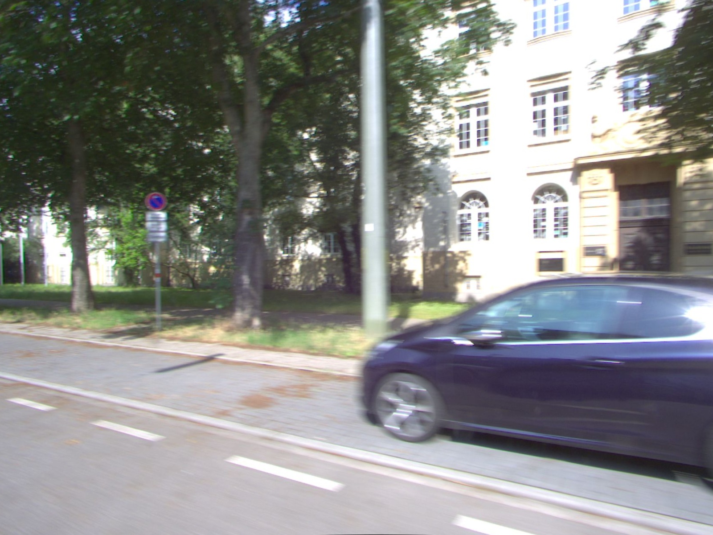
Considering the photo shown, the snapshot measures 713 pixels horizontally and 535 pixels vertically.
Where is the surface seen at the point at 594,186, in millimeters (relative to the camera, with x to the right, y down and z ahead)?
(9167, -3011, 16520)

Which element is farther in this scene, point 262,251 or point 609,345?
point 262,251

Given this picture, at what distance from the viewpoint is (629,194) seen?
54.9ft

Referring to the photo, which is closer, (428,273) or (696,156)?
(696,156)

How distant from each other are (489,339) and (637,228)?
1654cm

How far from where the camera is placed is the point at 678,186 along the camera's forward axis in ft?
51.0

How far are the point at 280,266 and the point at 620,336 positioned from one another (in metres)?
32.0

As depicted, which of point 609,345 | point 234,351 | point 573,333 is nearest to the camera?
point 609,345

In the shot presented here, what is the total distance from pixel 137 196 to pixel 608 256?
19.5 m

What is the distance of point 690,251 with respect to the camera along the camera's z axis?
14.9 metres

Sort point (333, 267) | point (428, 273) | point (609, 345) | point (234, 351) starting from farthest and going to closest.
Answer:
point (333, 267)
point (428, 273)
point (234, 351)
point (609, 345)

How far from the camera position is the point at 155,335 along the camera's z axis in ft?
34.1

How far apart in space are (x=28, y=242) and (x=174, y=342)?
4916 cm

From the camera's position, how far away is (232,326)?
10.2 m

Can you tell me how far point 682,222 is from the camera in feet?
49.7

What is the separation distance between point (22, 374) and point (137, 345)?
6.96 ft

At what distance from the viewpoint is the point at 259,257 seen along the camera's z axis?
1045cm

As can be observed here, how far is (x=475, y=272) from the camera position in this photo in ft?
63.6

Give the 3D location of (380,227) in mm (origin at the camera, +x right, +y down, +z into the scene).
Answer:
(480, -749, 8498)

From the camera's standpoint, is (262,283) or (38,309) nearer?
(262,283)

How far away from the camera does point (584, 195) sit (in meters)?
16.7

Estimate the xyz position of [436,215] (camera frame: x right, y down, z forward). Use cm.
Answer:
(378, -235, 2039)

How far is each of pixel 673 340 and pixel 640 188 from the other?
16.6 meters
